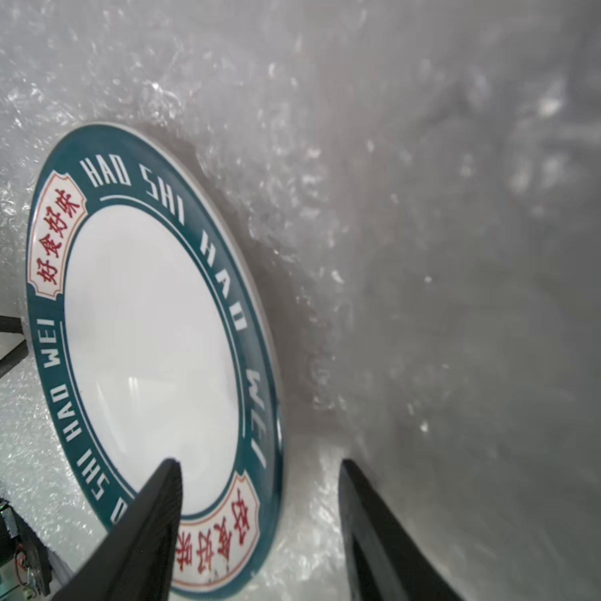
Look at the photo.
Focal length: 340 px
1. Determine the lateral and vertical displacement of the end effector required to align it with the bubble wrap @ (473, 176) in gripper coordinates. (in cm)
4 right; 8 up
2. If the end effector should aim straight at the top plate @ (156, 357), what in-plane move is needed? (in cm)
5 left; 0 up
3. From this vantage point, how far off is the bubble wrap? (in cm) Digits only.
7
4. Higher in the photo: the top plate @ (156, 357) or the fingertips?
the top plate @ (156, 357)
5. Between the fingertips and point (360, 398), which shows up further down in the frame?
the fingertips
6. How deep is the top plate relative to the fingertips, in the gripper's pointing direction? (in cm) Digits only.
5
